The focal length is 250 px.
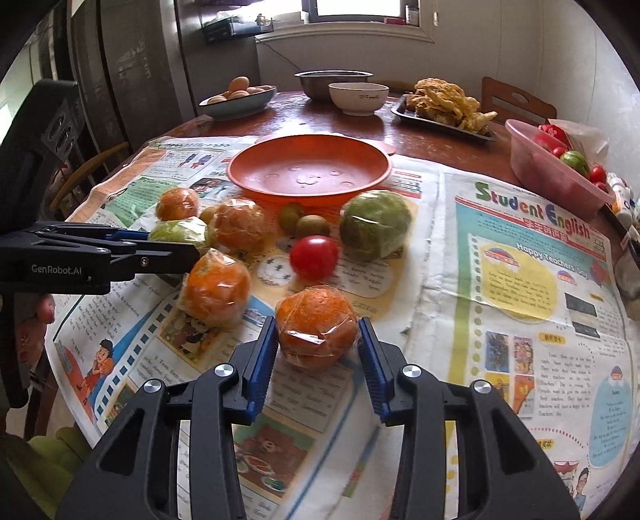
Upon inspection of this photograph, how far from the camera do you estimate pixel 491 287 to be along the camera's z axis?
142 mm

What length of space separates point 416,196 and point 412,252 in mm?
74

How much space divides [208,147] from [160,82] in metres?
0.701

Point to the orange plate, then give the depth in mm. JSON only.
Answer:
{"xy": [307, 171], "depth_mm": 243}

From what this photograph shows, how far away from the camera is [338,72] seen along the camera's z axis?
523 mm

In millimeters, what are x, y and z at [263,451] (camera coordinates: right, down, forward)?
(-26, 90, 90)

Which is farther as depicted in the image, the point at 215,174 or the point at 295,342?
the point at 215,174

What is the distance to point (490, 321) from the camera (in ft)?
0.416

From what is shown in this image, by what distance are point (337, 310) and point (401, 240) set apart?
0.238 feet

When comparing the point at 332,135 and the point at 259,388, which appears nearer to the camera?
the point at 259,388

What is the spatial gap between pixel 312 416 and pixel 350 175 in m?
0.212

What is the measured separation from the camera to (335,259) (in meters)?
0.146

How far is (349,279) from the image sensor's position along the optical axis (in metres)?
0.156

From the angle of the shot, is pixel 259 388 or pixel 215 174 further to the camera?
pixel 215 174

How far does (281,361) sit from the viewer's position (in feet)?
0.401

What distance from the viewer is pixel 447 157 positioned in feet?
0.916

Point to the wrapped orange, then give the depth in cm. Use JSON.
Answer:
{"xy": [317, 322], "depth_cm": 10.3}

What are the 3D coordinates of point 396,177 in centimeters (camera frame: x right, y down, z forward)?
(8.2, -8.9, 23.3)

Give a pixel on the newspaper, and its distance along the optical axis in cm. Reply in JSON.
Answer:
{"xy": [459, 320], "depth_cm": 13.0}

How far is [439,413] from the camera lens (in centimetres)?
5.3
